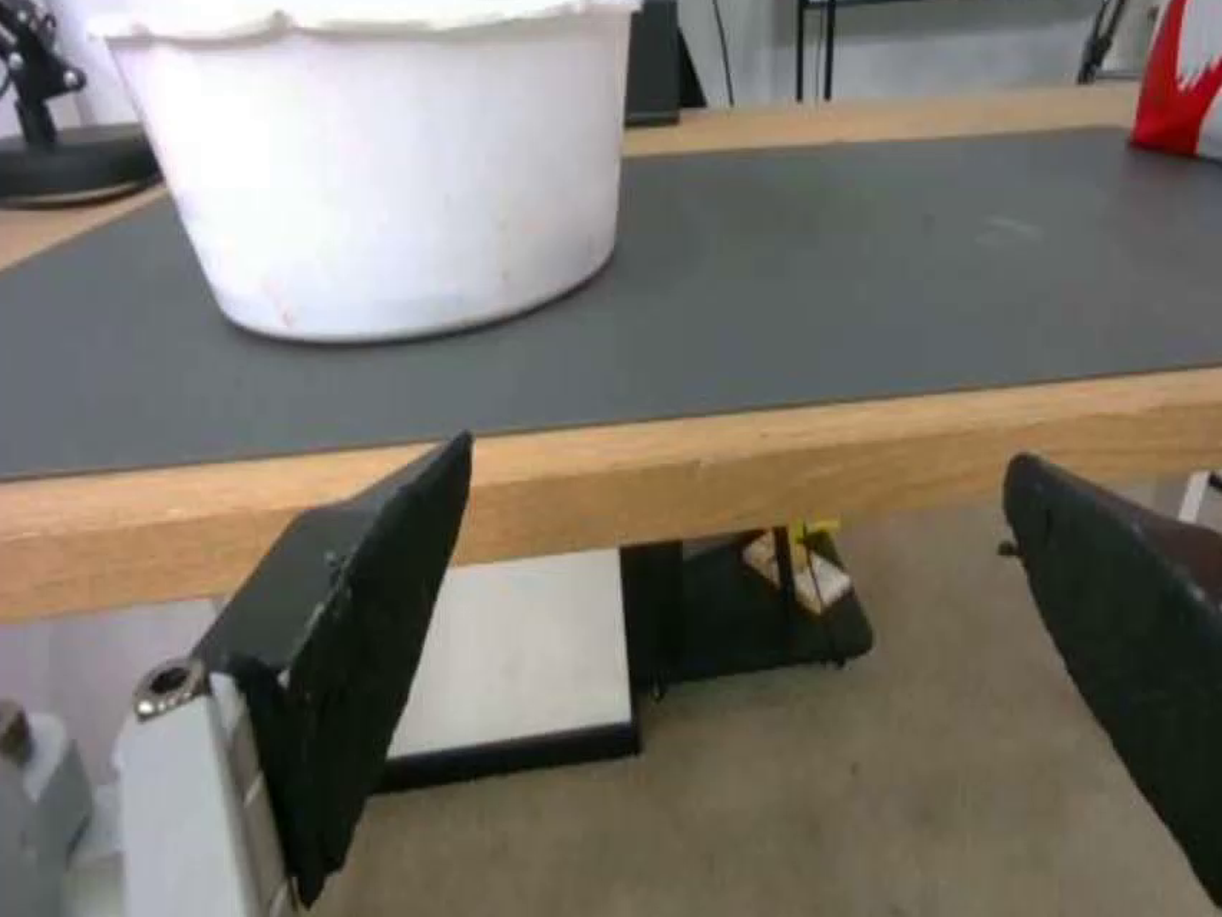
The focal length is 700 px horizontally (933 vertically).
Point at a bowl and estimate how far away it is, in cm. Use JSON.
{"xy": [376, 158], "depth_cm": 25.1}
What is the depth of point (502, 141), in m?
0.268
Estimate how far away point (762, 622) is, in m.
1.340
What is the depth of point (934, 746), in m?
1.213
